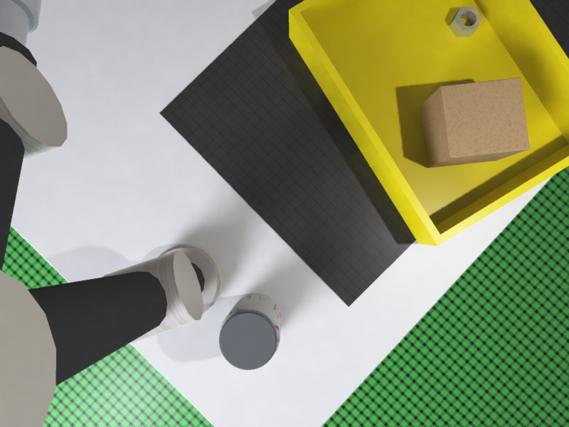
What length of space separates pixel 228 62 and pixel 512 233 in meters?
1.183

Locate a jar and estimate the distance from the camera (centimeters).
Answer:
(251,331), 46.6 centimeters

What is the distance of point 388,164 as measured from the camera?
516mm

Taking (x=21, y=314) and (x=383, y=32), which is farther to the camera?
(x=383, y=32)

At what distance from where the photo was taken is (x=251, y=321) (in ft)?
1.530

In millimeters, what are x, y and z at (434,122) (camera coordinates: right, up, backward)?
(223, 135, -539)

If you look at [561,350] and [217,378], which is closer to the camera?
[217,378]

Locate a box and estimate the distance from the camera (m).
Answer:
(474,122), 0.503 m

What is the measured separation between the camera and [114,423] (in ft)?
4.237

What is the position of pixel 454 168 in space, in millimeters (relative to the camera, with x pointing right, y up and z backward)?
(274, 73, -586)

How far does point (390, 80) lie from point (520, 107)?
7.57 inches

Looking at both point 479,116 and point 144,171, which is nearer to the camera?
point 479,116

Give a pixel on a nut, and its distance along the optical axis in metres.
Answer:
(470, 17), 0.587 metres

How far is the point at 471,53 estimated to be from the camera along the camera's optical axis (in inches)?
23.37

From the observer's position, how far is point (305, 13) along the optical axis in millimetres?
541

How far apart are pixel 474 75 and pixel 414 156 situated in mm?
164

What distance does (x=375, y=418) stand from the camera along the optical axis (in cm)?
127.6

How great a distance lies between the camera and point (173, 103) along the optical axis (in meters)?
0.602

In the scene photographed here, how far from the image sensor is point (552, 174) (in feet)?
1.676

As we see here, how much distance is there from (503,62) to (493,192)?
8.51 inches
